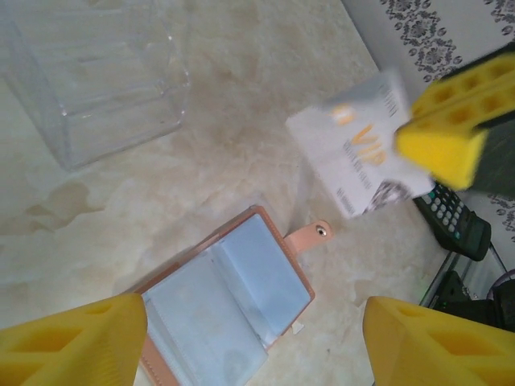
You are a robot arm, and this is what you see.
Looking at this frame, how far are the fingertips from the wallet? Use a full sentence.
The wallet sits 0.157 metres from the gripper's fingertips.
